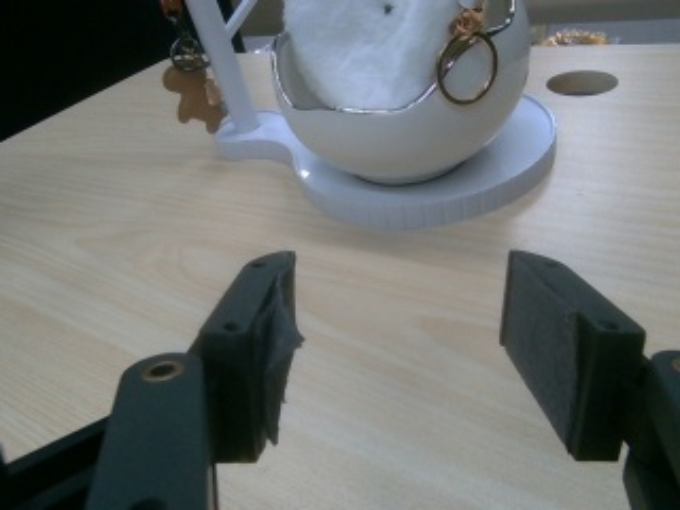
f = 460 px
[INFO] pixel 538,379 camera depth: 8.7 cm
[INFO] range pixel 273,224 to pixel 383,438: 15.5 cm
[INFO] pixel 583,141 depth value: 28.2 cm
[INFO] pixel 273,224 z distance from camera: 28.2 cm
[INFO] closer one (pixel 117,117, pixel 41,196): pixel 41,196
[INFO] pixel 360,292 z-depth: 22.2 cm
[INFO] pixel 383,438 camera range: 16.4 cm
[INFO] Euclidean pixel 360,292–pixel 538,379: 13.8 cm
